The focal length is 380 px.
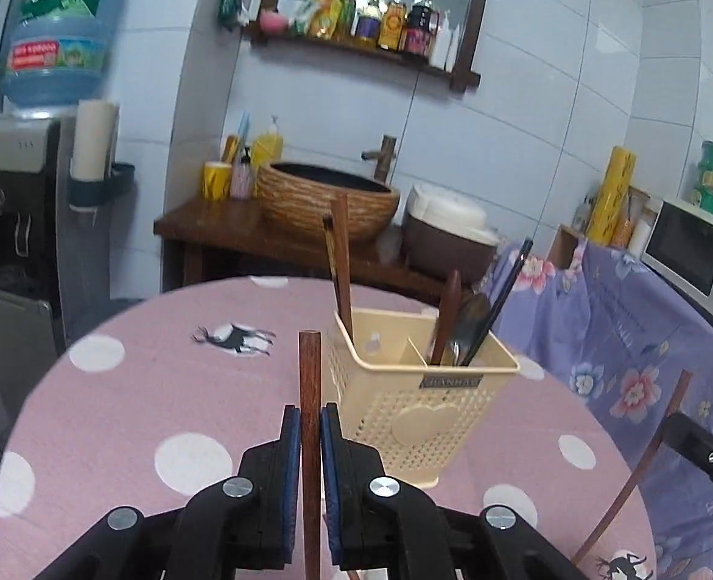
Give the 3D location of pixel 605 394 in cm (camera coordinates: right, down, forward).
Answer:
(69.4, 26.3, 83.0)

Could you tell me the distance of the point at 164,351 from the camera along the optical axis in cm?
39.8

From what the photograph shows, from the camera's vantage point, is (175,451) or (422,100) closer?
(175,451)

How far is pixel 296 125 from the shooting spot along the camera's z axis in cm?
113.9

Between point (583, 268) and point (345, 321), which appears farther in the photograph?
point (583, 268)

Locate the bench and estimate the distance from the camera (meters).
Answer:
[126,398], 0.315 meters

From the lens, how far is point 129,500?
221mm

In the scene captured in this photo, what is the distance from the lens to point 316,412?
112mm

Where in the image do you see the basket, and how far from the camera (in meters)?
(423,398), 0.250 meters

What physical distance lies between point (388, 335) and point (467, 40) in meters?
1.165

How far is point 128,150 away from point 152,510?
2.832ft

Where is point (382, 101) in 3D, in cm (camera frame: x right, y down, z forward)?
(9.8, -61.8, 111.8)

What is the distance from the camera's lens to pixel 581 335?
95.9 centimetres

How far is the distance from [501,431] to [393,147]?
92.7 cm

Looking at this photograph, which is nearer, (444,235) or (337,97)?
(444,235)

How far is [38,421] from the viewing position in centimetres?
24.2

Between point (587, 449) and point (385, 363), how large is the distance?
38.2cm

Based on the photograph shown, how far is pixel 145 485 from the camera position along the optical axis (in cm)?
24.0

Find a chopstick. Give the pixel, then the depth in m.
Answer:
(308,373), 0.110 m

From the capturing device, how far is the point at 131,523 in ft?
0.179
